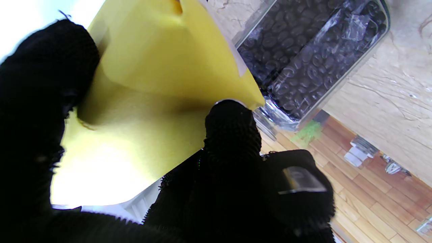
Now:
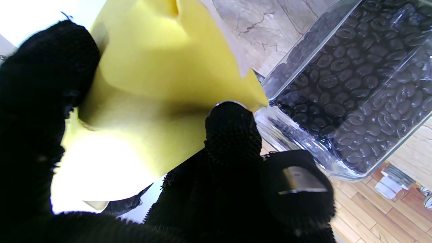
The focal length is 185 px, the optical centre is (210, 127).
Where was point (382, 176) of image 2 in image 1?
[351, 146]
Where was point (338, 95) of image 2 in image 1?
[276, 52]
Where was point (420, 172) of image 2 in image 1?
[377, 138]
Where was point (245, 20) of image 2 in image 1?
out of view
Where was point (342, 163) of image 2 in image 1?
[281, 111]
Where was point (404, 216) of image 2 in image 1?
[367, 180]
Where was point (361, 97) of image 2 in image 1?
[293, 53]
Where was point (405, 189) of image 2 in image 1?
[370, 158]
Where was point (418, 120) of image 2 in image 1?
[341, 73]
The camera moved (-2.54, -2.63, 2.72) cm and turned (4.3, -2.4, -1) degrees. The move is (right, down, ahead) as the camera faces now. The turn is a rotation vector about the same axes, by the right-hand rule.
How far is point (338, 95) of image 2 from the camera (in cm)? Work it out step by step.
In image 1: (276, 52)
Lens distortion: small
Corrected for the turn = (276, 52) rotated by (-4.3, 2.4, 1) degrees = (284, 68)
Parallax in x = 284 − 338 = -54 px
Pixels from centre = 284 − 210 = 74 px
Depth = (focal length × move right − pixels from centre × move ahead) / parallax = (185 × (-2.54) − 74 × 2.72) / (-54) = (-469.9 − 201.28) / (-54) = -671.18 / (-54) = 12.4 cm
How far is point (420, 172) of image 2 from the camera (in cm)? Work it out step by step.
In image 1: (377, 138)
Lens distortion: too large to triangulate
Depth ≈ 32.2 cm
